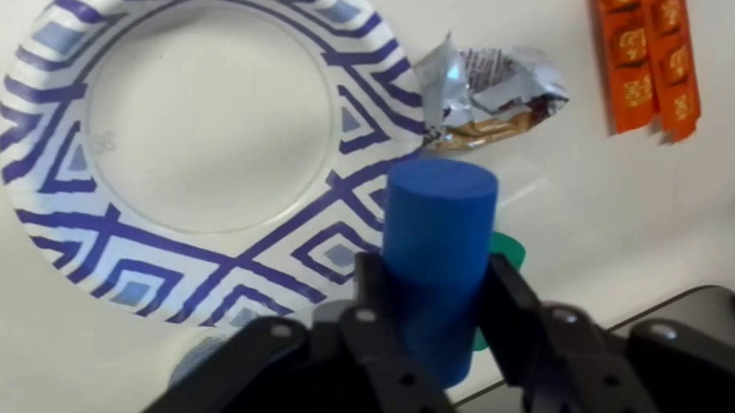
### Where in the image can you see a crumpled foil wrapper?
[493, 92]

### In terms of distance to the camera, which is greater: the spot at pixel [540, 194] or the spot at pixel [382, 349]? Reply in plain English.
The spot at pixel [540, 194] lies farther out.

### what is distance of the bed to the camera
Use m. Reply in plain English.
I can't tell, because I don't see any bed.

### depth from camera for the shallow white bowl at [202, 120]
Use m. Reply in plain English.
About 0.229 m.

